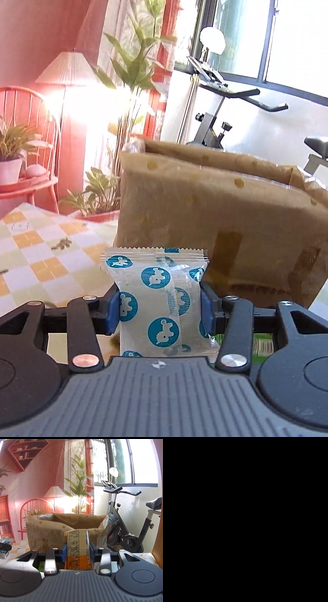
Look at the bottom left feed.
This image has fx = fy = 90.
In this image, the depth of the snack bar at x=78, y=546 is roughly 13 centimetres.
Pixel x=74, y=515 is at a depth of 45 centimetres.
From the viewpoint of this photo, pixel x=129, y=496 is 126 centimetres away.
